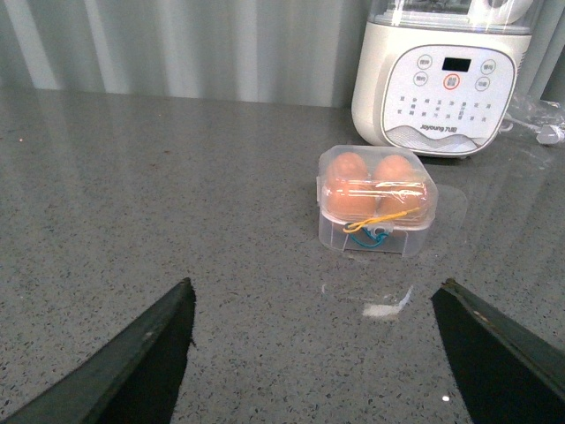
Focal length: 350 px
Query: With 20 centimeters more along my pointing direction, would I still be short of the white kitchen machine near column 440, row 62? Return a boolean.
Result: True
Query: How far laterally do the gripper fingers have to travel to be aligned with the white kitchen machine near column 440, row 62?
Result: 18.1 centimeters to the right.
